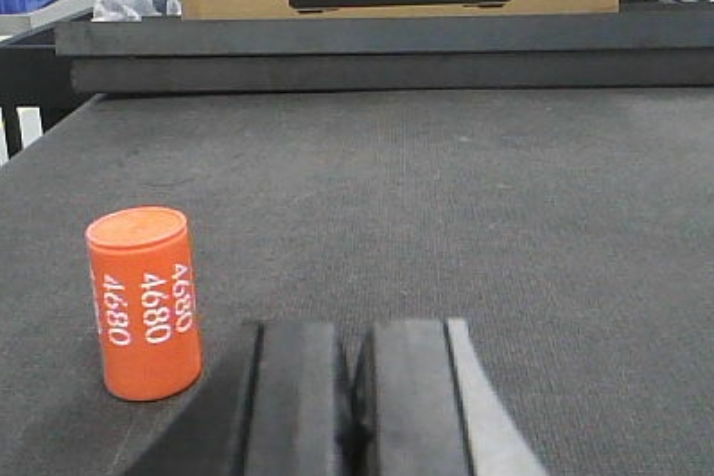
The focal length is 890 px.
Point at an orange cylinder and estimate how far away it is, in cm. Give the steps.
Pixel: (146, 302)
Edges: (133, 207), (159, 399)
Size in pixels = sqrt((159 - 133)^2 + (399 - 207)^2) = 194 px
Real size ≈ 8.8 cm
Depth = focal length * real size / size in pixels = 890 * 8.8 / 194 = 40.4 cm
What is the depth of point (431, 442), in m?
0.087
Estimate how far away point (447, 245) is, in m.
0.550
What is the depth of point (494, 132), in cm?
76.3
